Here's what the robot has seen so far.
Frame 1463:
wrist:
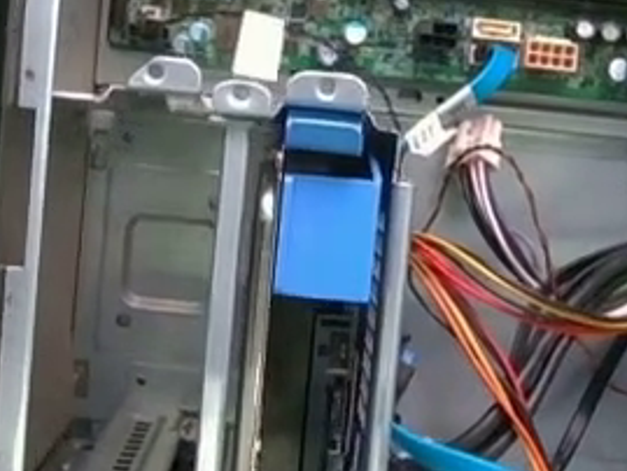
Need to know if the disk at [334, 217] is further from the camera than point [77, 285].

no

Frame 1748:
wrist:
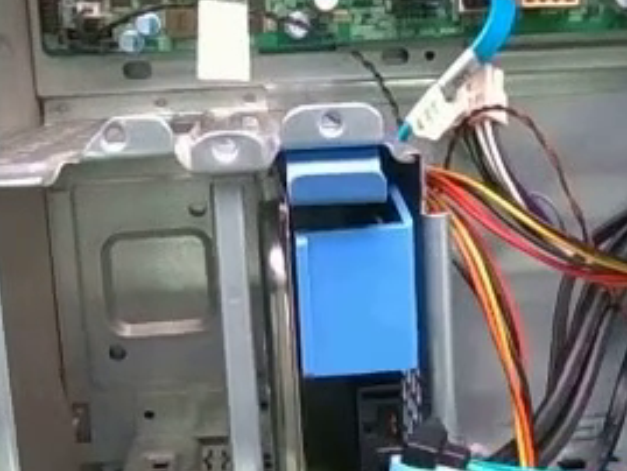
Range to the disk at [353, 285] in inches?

Approximately 6.6 inches.

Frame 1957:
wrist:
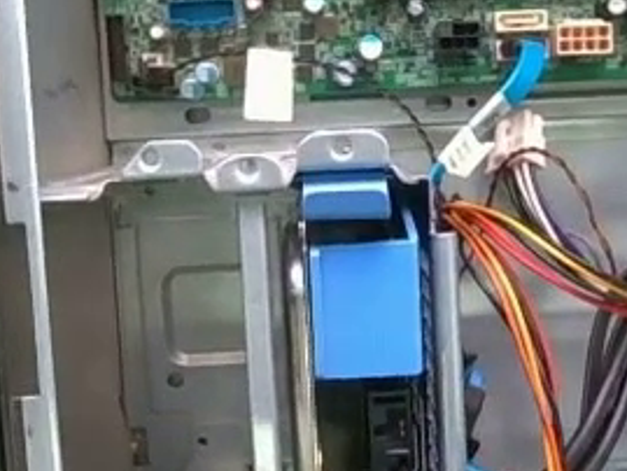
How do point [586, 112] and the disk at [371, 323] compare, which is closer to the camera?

The disk at [371, 323], by the look of it.

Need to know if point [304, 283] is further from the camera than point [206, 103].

no

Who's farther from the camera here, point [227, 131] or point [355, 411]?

Point [227, 131] lies farther out.

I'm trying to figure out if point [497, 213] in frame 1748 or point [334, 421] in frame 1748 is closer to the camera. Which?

It's point [334, 421] in frame 1748.

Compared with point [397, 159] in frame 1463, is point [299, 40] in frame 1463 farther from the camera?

yes

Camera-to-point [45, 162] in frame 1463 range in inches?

Looks like 7.6 inches.

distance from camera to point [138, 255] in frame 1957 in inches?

Around 13.6 inches.

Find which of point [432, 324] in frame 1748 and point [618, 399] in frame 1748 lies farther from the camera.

Point [618, 399] in frame 1748, I'd say.

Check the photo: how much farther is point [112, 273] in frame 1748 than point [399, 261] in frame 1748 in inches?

Roughly 6.2 inches.

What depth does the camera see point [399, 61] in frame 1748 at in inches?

It's about 12.2 inches away.

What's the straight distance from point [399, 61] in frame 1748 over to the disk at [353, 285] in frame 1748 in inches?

Straight line: 6.3 inches.

